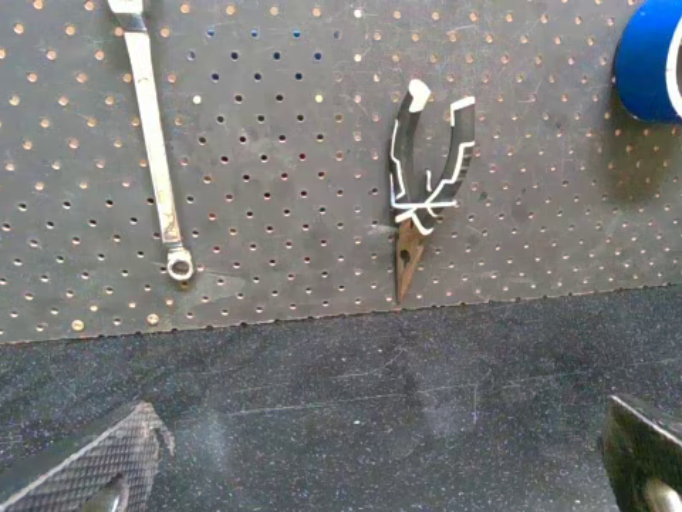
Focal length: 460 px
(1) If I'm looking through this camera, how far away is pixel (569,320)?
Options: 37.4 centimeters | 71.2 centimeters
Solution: 37.4 centimeters
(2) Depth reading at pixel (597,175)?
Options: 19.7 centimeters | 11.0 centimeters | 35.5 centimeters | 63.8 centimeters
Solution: 35.5 centimeters
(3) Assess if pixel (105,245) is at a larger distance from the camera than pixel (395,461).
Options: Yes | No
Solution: Yes
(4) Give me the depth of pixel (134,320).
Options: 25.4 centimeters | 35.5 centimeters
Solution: 35.5 centimeters
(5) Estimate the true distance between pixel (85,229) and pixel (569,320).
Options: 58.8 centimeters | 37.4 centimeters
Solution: 37.4 centimeters
